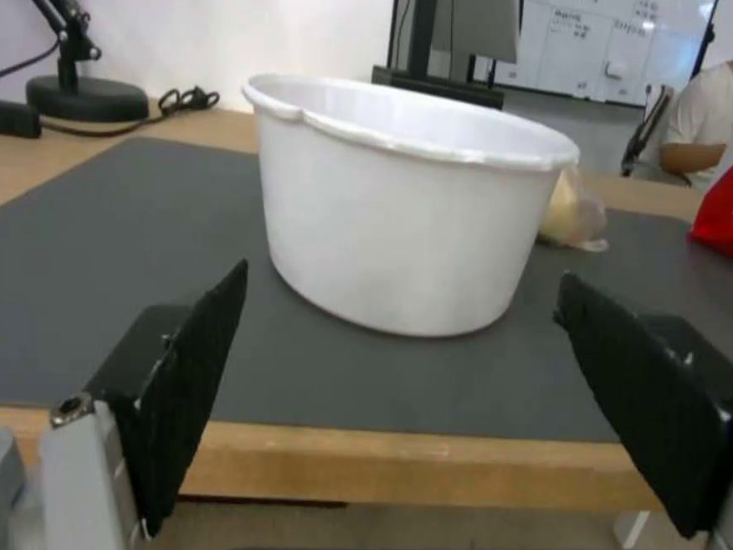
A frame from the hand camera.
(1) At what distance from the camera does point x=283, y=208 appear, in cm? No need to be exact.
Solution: I'd say 24 cm.
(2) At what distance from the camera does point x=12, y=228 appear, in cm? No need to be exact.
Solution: I'd say 27 cm.
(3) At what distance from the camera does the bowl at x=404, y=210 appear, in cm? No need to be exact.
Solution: I'd say 20 cm.
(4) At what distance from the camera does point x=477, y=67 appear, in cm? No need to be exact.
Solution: I'd say 248 cm.
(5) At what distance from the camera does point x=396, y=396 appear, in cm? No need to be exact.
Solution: I'd say 20 cm.
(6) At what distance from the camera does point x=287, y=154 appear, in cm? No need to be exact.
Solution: I'd say 22 cm.
